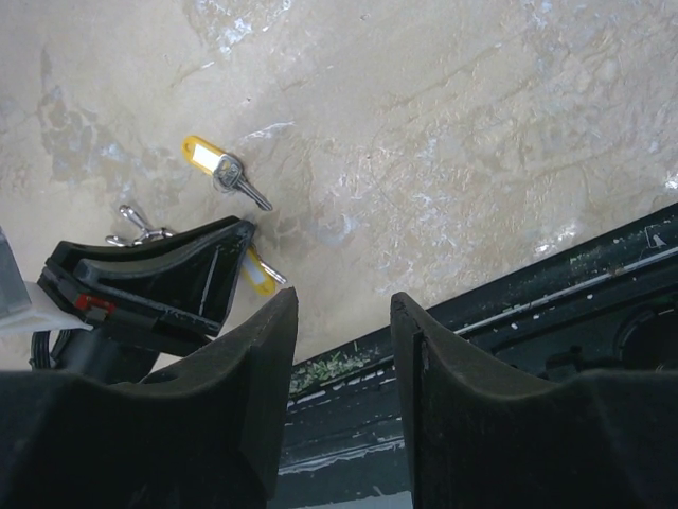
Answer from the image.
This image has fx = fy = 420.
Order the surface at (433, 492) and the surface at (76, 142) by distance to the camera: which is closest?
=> surface at (433, 492)
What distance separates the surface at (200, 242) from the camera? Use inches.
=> 11.2
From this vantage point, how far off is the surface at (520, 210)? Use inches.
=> 9.7
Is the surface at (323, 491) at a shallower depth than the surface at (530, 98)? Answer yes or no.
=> No.
